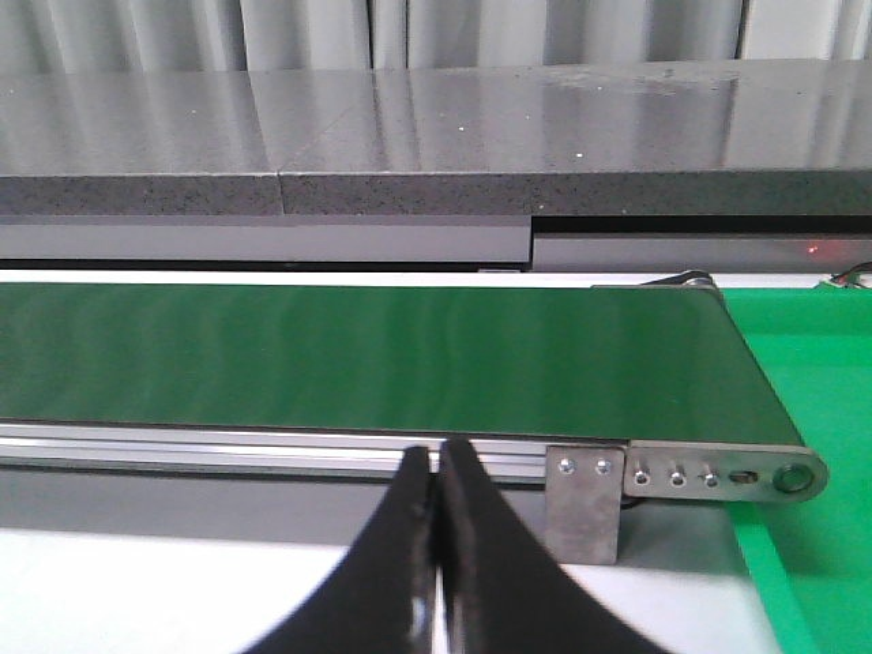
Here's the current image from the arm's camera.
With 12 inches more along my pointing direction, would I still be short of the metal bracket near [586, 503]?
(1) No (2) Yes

1

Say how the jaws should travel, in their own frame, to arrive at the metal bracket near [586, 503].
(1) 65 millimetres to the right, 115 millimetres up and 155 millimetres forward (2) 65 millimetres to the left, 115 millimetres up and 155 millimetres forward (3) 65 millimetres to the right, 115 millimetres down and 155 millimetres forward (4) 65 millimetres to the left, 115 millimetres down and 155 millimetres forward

3

